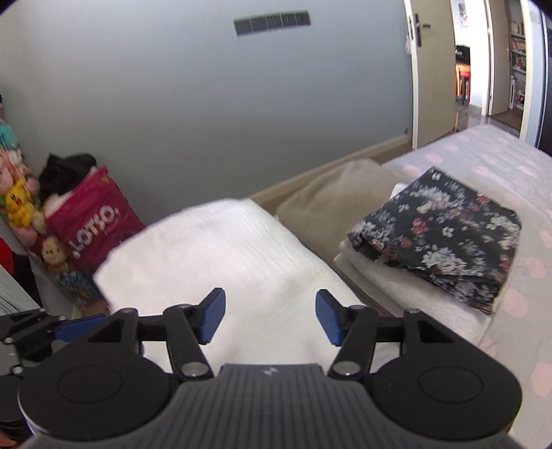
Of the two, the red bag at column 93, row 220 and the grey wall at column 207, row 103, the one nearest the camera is the red bag.
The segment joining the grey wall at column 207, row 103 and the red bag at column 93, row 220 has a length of 29.7 inches.
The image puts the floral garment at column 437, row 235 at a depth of 12.0 inches.
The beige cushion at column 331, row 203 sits 22.4 inches from the camera.
